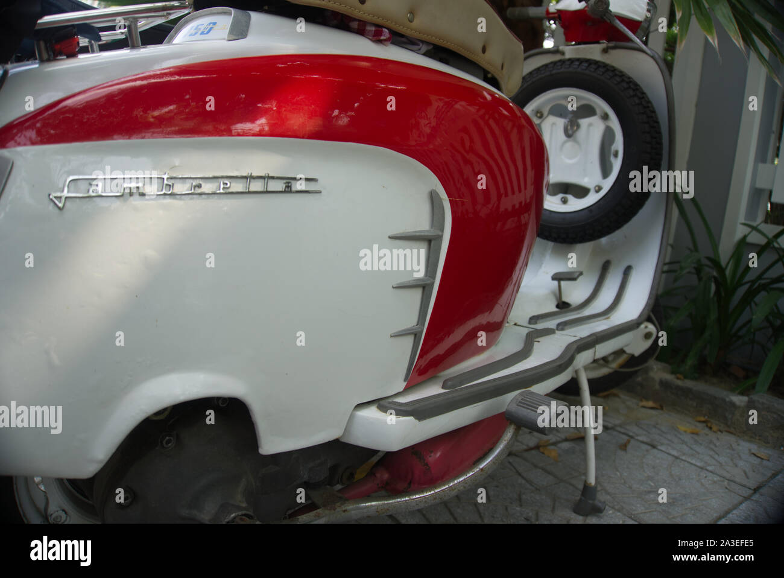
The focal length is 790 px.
Ranking the kickstand at column 590, row 457 and the white wheel rim at column 577, row 148 by depth, the farther comes out as the white wheel rim.
The overall length of the white wheel rim at column 577, row 148 works out to 26cm.
The span of the black tire at column 632, row 144 from edge to edge is 36cm.
Seen from the camera, the black tire at column 632, row 144 lies at a depth of 161cm.
